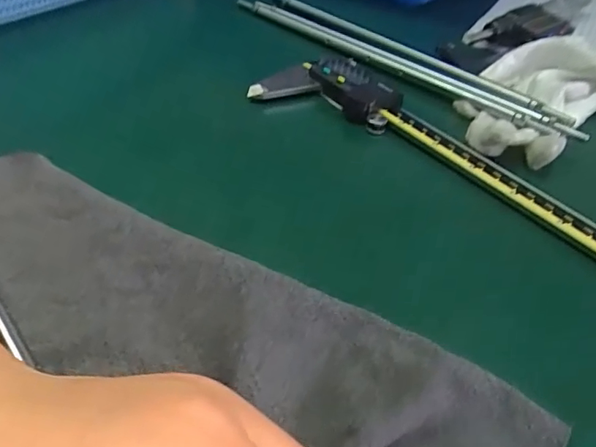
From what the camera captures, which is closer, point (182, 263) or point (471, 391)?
point (471, 391)

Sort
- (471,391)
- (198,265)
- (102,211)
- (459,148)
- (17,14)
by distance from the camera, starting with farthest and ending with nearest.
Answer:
(17,14), (459,148), (102,211), (198,265), (471,391)

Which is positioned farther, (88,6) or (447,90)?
(88,6)

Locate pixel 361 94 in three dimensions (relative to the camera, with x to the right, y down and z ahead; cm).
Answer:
(3.7, -7.5, 30.8)

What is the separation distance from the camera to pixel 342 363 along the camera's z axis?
177 mm

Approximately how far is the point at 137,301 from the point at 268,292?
0.162 feet

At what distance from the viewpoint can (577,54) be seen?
1.057 ft

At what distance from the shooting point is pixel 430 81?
1.105 feet

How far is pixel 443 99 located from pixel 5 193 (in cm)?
24.7

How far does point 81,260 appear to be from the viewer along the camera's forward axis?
0.690 feet

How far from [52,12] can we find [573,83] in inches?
15.31

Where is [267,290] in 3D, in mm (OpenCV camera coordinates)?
(-11, 24, 191)

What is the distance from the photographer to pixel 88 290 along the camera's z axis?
20.3cm

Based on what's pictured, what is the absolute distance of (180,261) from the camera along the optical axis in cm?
20.3

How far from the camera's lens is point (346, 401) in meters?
0.17

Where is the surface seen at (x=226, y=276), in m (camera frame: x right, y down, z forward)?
(-0.026, 0.019, 0.196)

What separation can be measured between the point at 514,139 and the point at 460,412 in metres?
0.16

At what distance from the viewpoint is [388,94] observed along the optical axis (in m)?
0.32

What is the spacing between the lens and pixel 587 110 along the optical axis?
1.037 feet

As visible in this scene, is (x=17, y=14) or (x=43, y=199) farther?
(x=17, y=14)

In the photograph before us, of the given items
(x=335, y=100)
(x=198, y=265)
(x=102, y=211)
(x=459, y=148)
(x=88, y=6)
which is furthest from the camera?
(x=88, y=6)

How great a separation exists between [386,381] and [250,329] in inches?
1.89
